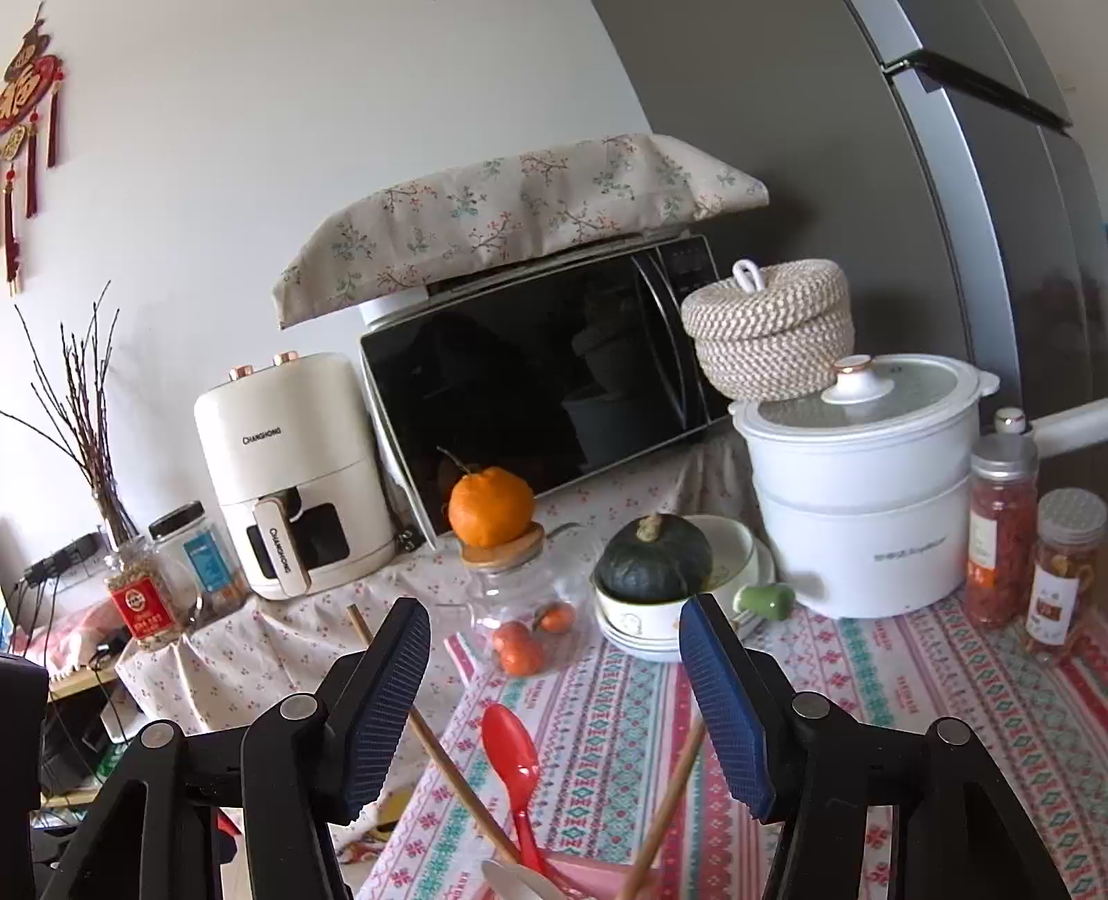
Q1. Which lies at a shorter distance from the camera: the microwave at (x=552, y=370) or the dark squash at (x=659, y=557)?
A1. dark squash

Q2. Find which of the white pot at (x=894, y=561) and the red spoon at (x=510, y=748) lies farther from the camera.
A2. white pot

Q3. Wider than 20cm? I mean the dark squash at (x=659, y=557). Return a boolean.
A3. false

